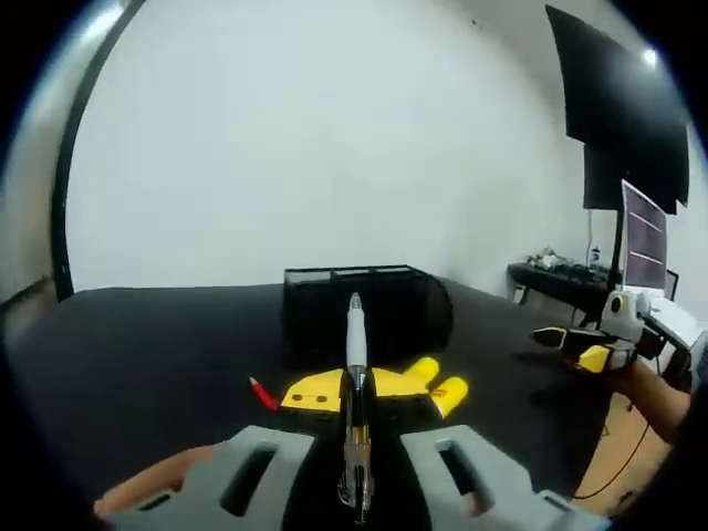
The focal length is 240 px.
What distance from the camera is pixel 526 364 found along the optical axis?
0.840ft

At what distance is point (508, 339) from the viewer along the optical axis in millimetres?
334

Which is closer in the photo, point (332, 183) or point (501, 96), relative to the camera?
point (332, 183)

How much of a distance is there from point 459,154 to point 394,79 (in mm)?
385

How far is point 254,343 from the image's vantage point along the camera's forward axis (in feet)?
0.983

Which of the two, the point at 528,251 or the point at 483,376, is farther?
the point at 528,251

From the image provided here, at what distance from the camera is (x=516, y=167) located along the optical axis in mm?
969

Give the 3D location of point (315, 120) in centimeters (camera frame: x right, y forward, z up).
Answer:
(-12.0, 55.2, 40.3)

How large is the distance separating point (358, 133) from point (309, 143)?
156mm

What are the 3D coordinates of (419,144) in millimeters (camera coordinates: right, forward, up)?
(208, 706, 414)

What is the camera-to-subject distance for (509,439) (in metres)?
0.139

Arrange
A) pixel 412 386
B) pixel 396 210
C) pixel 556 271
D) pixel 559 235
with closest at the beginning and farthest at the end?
1. pixel 412 386
2. pixel 396 210
3. pixel 556 271
4. pixel 559 235

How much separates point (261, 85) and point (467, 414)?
31.04 inches

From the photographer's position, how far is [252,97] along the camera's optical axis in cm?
45.6

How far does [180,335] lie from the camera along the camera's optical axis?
0.901ft

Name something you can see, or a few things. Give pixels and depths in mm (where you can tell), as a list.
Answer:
- mesh holder (368, 309)
- pen (355, 360): 123 mm

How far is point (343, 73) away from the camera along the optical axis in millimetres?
544

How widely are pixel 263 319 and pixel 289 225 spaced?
0.289m
